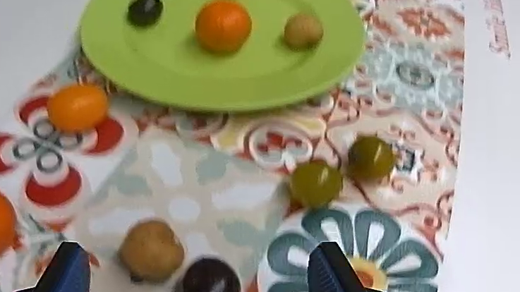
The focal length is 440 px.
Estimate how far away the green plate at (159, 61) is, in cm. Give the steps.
Actual size ≈ 21.6 cm
Edge pixels: (80, 27), (364, 38)
Size in pixels = √((364 - 80)² + (38 - 27)²) = 284 px
Distance = focal length · actual size / size in pixels = 440 · 21.6 / 284 = 33.5 cm
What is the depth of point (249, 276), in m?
0.204
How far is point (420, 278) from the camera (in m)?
0.197
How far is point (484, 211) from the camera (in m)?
0.222
